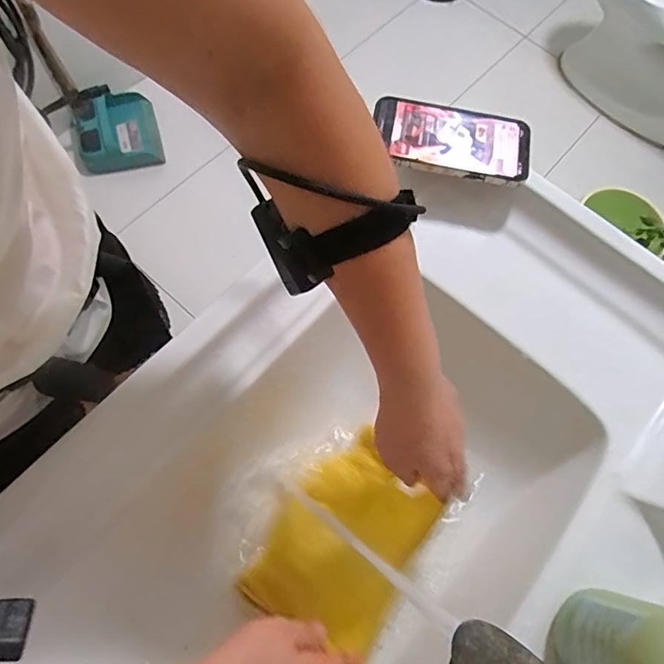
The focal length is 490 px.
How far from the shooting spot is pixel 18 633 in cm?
26.6

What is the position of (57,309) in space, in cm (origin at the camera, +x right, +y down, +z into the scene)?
(-19.4, -1.6, 34.7)

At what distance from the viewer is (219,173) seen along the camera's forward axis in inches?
45.64

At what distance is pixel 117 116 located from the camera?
4.525 feet

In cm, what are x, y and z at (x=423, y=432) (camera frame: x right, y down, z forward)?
(6.2, 6.9, 33.6)

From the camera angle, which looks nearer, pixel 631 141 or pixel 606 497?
pixel 606 497

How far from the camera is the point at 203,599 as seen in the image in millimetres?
462

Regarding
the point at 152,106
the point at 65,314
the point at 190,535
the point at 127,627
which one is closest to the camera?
the point at 65,314

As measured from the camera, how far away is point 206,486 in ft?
1.55

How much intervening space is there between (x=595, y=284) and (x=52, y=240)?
488 millimetres

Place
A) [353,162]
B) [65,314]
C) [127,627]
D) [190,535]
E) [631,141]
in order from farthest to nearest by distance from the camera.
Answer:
1. [631,141]
2. [190,535]
3. [127,627]
4. [65,314]
5. [353,162]

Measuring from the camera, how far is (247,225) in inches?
47.95

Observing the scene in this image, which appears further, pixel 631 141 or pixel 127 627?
pixel 631 141

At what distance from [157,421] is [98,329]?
0.10m

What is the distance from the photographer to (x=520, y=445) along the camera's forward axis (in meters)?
0.50

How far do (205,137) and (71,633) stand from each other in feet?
4.27

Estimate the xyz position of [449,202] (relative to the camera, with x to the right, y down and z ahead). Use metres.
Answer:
(0.123, -0.137, 0.511)

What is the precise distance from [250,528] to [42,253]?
32.1 centimetres

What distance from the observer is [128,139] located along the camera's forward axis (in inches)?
54.31

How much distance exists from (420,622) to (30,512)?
14.59 inches

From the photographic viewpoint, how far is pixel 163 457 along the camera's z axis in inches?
17.51

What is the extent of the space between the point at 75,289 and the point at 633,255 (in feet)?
1.64

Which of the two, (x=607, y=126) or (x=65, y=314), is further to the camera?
(x=607, y=126)
